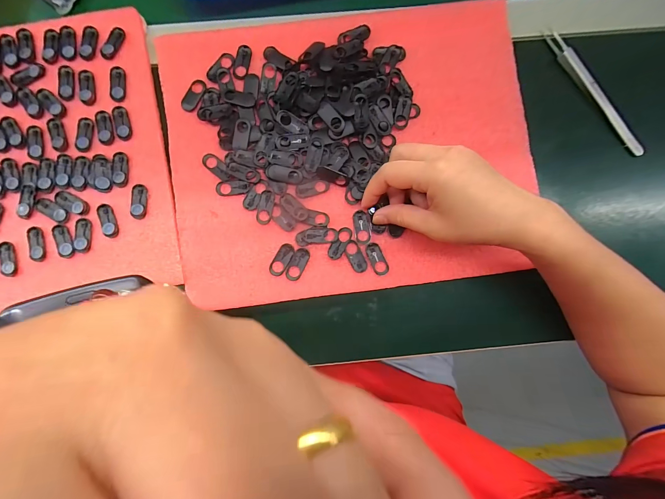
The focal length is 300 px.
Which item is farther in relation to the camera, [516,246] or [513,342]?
[513,342]

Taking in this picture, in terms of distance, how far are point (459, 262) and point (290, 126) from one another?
20.3 cm

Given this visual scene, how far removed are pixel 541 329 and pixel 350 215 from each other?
20.6 cm

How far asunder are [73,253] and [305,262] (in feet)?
0.686

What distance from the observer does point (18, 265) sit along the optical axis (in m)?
0.273

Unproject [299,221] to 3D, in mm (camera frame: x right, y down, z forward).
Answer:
(-30, -26, 282)

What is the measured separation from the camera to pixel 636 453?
223 mm

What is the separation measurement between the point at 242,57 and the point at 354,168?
0.151 metres

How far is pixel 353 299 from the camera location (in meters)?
0.289

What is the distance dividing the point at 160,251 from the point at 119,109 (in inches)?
5.43

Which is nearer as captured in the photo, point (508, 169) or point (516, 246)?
point (516, 246)

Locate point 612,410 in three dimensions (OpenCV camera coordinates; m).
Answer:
(0.257, 0.148, 0.279)

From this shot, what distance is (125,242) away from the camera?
0.913 feet

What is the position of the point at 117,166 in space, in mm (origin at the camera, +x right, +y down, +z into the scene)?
(-198, -77, 280)

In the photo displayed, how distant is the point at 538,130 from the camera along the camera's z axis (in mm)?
356

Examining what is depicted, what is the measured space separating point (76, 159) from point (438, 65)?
1.152 ft

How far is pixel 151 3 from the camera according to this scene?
33.5cm

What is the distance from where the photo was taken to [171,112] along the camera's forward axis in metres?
0.287

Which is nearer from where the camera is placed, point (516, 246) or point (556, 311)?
point (516, 246)

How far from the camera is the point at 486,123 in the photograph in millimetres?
294

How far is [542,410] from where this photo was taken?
362 mm
